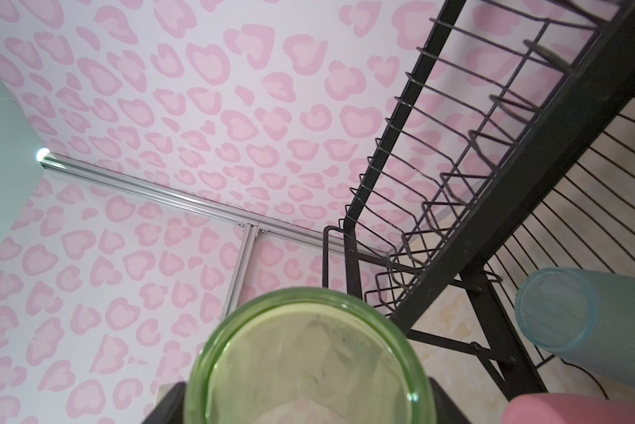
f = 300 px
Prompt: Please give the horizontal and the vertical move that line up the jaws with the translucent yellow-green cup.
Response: right 2 millimeters / up 20 millimeters

